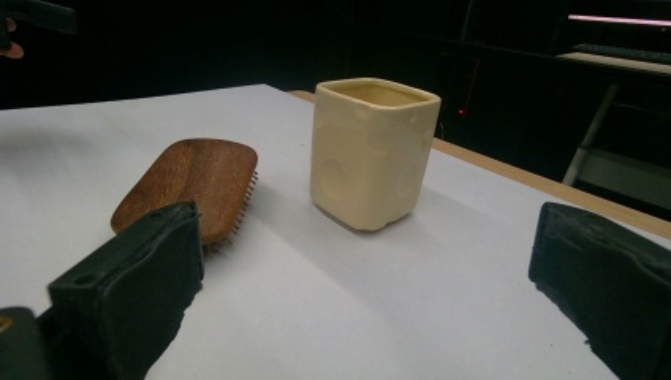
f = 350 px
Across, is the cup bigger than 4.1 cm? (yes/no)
yes
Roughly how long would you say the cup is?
13.8 cm
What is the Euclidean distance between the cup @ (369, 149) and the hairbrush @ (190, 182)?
13.3 cm
